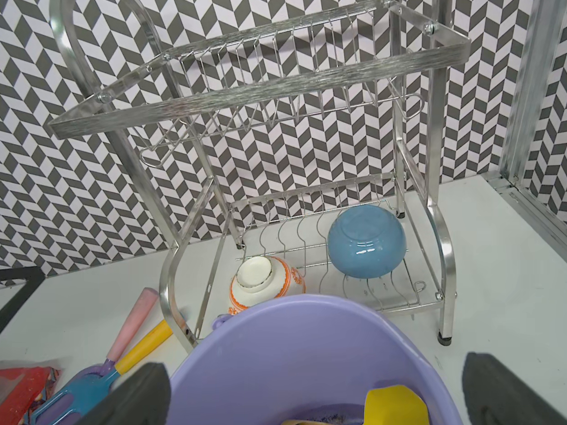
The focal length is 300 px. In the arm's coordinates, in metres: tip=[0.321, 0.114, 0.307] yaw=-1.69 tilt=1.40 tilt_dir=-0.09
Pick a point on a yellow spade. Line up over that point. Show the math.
Yellow spade: pixel (394, 418)
Where the gripper would land: below the picture
Error right in the picture ≈ 0.038 m
Error up in the picture ≈ 0.047 m
Picture right, in the arm's axes = (cos(yaw), sin(yaw)) = (cos(-1.69), sin(-1.69)) = (-0.119, -0.993)
Picture up, in the arm's axes = (-sin(yaw), cos(yaw)) = (0.993, -0.119)
Move = error right * picture right + error up * picture up = 0.038 * (-0.119, -0.993) + 0.047 * (0.993, -0.119) = (0.042, -0.043) m
New position = tip + move = (0.321, 0.114) + (0.042, -0.043) = (0.363, 0.071) m
Length of the move = sqrt(0.042^2 + (-0.043)^2) = 0.060 m
Lined up already (within 0.02 m)? 0.060 >= 0.02, so no
